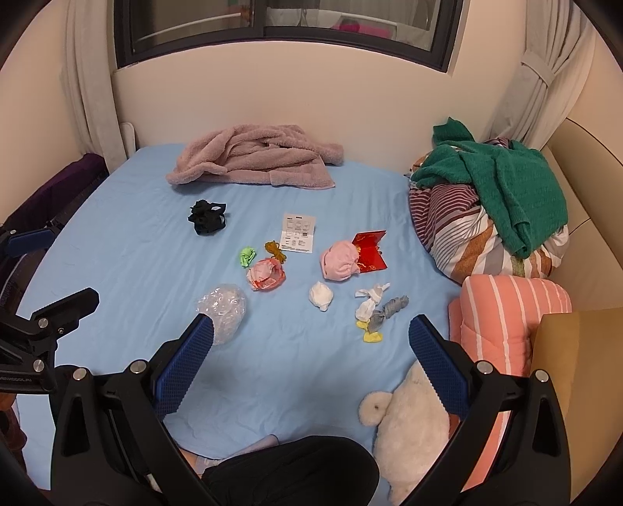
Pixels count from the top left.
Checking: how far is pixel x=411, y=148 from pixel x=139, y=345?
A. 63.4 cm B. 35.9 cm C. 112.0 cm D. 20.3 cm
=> C.
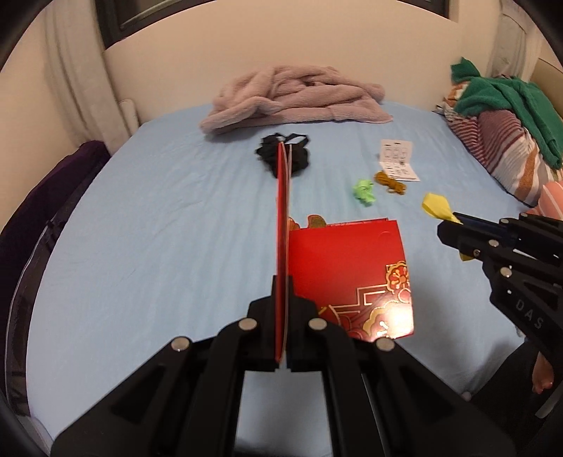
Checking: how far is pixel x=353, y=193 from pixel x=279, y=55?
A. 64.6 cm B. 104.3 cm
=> A.
